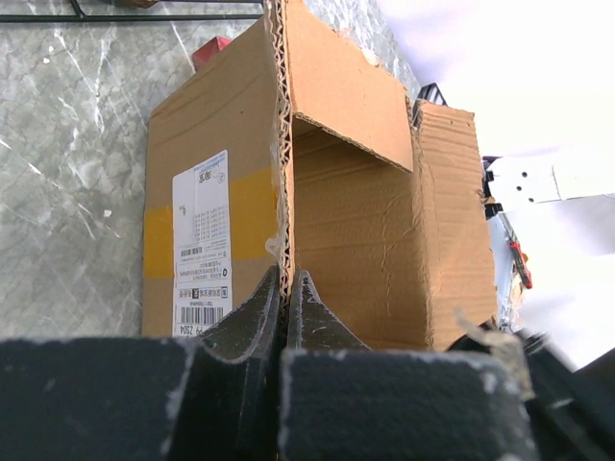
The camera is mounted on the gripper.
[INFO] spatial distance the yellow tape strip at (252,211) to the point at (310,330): 12.2 cm
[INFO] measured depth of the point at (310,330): 8.6 cm
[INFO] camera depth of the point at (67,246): 27.7 cm
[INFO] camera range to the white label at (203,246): 23.9 cm
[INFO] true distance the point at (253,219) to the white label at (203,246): 5.8 cm
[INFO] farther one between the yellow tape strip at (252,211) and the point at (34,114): the point at (34,114)
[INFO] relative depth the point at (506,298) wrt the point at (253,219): 75.0 cm
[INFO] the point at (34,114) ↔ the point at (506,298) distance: 101.2 cm
